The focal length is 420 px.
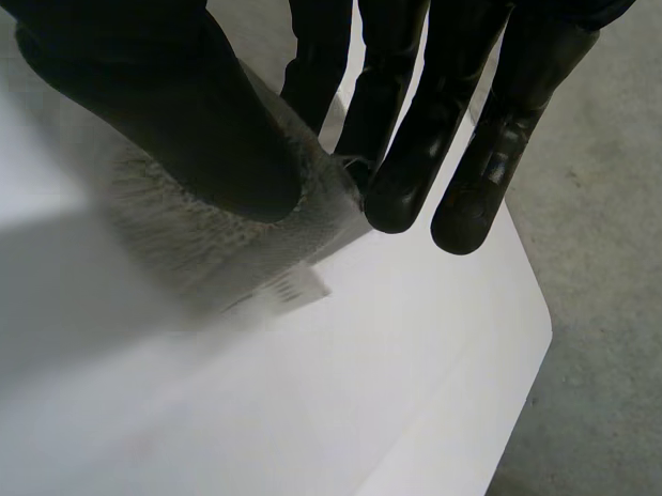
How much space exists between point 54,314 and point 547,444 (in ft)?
2.85

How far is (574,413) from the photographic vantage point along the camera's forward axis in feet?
2.42

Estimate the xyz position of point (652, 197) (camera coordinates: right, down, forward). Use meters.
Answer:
(0.446, -0.070, 0.578)

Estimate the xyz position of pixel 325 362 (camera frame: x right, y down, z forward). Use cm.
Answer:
(-0.4, 8.4, 31.1)

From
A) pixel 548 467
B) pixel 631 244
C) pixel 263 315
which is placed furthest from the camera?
pixel 548 467

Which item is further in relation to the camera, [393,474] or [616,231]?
[616,231]

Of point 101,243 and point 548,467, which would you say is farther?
point 548,467

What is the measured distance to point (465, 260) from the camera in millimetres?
522

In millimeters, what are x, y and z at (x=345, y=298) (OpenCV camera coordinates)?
(12, 41, 345)

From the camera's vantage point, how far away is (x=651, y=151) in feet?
1.85

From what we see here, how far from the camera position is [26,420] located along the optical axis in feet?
0.59

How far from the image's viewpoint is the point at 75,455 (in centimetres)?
19.0

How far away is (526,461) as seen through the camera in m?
0.83

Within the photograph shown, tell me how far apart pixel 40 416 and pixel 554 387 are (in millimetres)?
789

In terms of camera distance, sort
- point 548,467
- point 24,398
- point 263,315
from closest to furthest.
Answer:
point 24,398, point 263,315, point 548,467

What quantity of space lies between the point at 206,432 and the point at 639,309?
2.177ft

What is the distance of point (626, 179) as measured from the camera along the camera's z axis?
0.59 metres

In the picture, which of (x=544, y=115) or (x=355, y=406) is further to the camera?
(x=544, y=115)

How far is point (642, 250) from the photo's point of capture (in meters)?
0.60

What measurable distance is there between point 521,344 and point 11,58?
615 mm

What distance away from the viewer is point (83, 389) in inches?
7.77

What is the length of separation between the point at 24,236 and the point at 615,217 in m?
0.70
